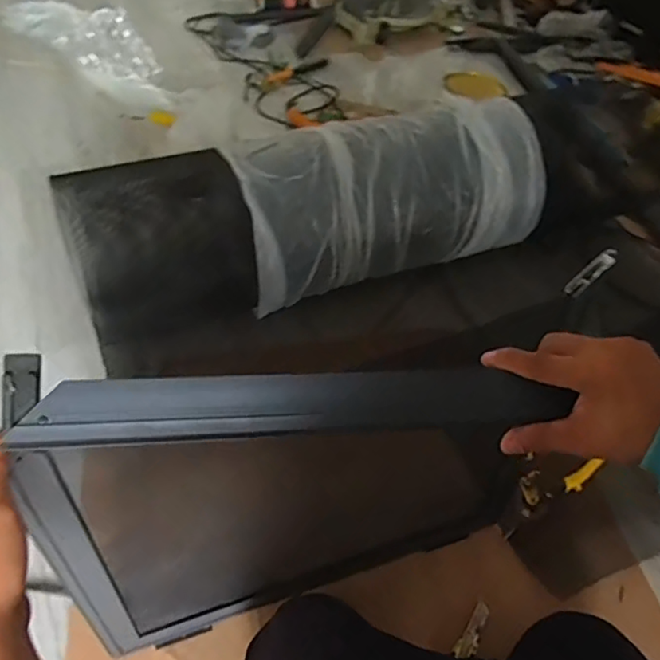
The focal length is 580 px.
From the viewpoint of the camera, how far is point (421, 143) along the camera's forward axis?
1131 millimetres

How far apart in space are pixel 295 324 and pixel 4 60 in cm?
146.4

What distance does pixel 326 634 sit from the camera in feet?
2.044

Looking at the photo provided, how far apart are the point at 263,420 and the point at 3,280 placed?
1.011 m

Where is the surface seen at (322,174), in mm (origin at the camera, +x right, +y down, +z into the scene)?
(-14, -282, 1052)

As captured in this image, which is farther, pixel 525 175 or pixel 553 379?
pixel 525 175

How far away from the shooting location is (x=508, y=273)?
1242 mm

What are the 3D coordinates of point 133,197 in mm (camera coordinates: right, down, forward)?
(-391, -264, 1153)

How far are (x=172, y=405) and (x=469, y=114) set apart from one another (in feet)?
3.326

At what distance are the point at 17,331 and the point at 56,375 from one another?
15.0 cm

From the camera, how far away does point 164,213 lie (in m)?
1.191

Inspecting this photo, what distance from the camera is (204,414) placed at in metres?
0.393

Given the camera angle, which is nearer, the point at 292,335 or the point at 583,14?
the point at 292,335

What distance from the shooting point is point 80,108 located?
5.669 feet

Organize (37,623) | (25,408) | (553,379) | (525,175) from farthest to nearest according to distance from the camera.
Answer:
(525,175) → (37,623) → (553,379) → (25,408)

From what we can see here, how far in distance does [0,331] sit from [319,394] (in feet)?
3.122

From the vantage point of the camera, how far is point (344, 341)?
1.178 m

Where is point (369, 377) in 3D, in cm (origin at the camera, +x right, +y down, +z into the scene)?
(2.8, 3.3, 40.6)

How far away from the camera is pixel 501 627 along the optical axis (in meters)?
0.830

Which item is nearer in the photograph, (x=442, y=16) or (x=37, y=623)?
(x=37, y=623)

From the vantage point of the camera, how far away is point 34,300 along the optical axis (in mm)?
1163

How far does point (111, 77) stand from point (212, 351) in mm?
1084

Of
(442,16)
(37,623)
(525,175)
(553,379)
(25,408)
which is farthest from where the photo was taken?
(442,16)
